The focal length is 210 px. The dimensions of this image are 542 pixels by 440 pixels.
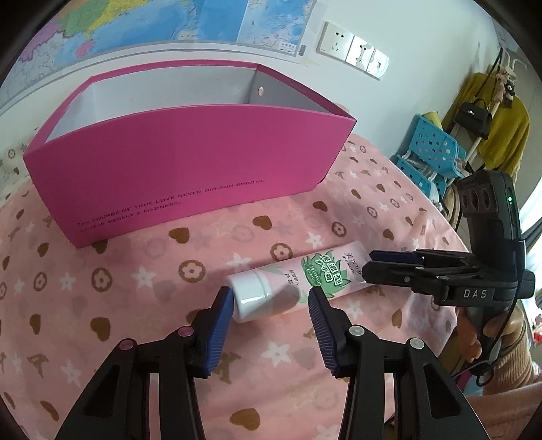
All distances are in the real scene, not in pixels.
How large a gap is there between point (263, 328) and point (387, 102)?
72.1 centimetres

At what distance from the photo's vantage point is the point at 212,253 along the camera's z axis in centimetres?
16.7

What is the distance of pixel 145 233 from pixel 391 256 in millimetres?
235

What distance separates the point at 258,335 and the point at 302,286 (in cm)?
4.7

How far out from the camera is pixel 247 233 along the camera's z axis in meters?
0.190

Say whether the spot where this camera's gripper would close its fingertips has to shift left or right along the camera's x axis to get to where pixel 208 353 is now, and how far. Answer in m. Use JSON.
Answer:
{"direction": "left", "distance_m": 0.023}

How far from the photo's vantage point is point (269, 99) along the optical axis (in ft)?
0.945

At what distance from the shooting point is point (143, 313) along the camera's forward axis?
4.76 inches

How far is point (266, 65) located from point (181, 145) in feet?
1.104

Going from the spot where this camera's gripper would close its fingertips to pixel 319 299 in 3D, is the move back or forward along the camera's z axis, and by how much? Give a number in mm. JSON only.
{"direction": "back", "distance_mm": 27}

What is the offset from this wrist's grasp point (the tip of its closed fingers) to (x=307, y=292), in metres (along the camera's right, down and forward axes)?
(0.024, 0.001, 0.001)

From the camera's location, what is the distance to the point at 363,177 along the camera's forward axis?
315mm

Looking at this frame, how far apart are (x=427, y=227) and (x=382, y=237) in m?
0.129

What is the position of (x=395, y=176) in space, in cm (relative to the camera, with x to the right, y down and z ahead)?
(25.9, -12.8, 37.0)

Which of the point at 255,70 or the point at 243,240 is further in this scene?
the point at 255,70

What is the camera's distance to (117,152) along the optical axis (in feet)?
0.318

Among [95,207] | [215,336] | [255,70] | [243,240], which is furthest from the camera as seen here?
[255,70]

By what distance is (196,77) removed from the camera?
25.0cm

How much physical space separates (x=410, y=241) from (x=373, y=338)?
23.1 centimetres

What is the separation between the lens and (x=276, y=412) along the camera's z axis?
0.101 metres

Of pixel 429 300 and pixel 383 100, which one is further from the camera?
pixel 383 100

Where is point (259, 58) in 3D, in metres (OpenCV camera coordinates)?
(-0.024, -0.343, 0.289)

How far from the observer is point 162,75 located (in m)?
0.215

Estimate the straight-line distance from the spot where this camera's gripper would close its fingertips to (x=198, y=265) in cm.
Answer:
6.5

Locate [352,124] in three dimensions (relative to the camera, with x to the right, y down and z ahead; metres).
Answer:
(0.084, -0.118, 0.183)

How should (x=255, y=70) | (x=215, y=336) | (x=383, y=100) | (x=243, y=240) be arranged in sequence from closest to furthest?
(x=215, y=336)
(x=243, y=240)
(x=255, y=70)
(x=383, y=100)

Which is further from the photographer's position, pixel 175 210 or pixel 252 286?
pixel 175 210
